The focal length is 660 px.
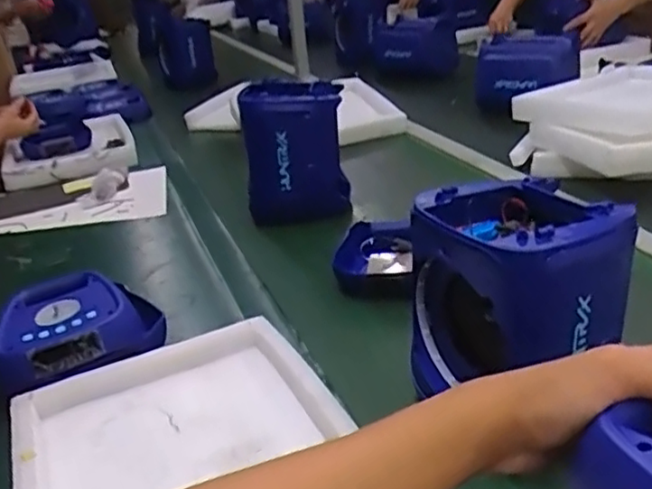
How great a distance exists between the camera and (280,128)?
43.26 inches

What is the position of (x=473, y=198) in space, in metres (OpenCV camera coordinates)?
(0.143, -0.044, 0.641)

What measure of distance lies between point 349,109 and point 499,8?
3.769 feet

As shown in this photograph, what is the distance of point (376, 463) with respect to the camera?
34.5cm

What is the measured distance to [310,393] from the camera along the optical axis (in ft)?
2.031

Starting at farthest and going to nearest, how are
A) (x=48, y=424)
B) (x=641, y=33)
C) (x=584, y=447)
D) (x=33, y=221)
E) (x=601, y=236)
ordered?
(x=641, y=33)
(x=33, y=221)
(x=48, y=424)
(x=601, y=236)
(x=584, y=447)

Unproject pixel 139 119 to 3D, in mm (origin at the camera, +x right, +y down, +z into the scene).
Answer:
(-548, -367, 1951)

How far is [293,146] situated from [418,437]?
2.668ft

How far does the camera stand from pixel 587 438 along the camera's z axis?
337mm

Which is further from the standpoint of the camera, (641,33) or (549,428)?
(641,33)

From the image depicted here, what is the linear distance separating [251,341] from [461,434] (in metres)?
0.434

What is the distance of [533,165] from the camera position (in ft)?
4.252

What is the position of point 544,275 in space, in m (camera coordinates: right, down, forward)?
(0.171, 0.024, 0.520)

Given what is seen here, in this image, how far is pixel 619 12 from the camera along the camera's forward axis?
204.0 centimetres

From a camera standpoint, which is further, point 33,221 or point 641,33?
point 641,33

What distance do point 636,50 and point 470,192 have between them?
1.798 metres

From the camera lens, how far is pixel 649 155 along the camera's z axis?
1.063 metres

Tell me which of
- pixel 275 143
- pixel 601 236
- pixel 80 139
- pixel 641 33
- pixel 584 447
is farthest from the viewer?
pixel 641 33

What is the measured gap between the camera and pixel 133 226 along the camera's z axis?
1.192 m

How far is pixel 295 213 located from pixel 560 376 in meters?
0.803

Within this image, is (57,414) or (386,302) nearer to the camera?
(57,414)

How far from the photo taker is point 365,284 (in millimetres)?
919

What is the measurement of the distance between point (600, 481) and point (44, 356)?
58.3 centimetres
